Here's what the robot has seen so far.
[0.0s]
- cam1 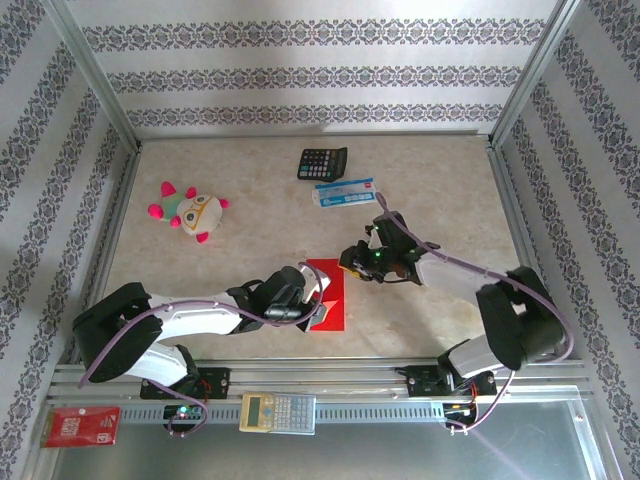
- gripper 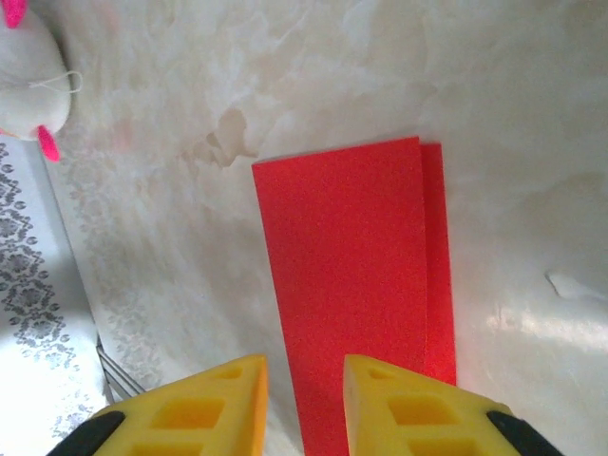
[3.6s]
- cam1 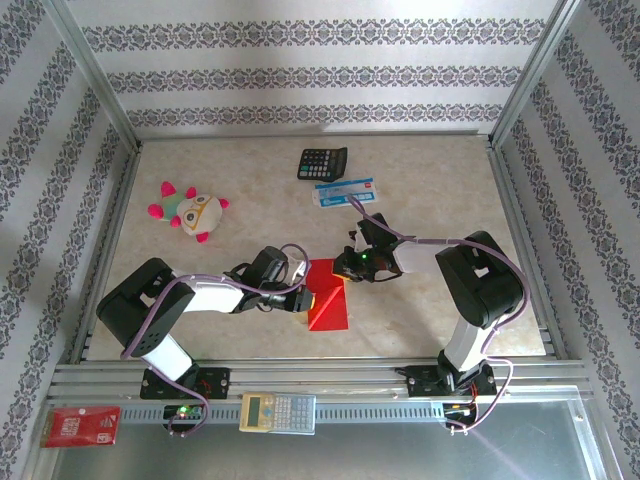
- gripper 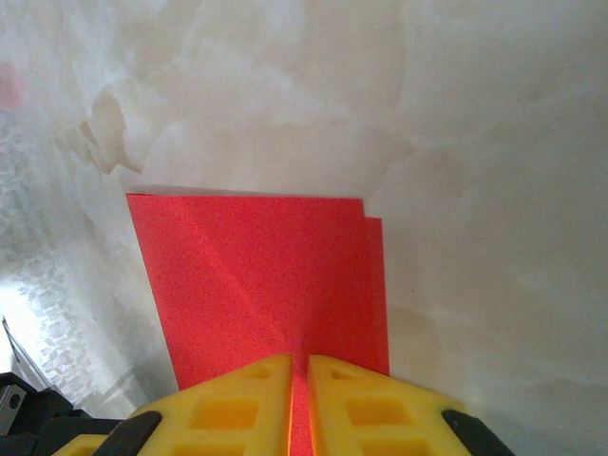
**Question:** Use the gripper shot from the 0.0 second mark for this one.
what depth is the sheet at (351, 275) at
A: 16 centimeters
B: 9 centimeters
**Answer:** A

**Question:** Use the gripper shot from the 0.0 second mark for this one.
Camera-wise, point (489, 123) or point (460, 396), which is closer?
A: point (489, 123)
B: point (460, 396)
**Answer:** B

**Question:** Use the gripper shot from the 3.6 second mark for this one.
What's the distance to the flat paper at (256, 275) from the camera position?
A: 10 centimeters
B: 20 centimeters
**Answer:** A

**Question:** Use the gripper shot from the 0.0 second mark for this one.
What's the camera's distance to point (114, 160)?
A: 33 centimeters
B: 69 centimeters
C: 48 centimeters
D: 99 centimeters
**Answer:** A

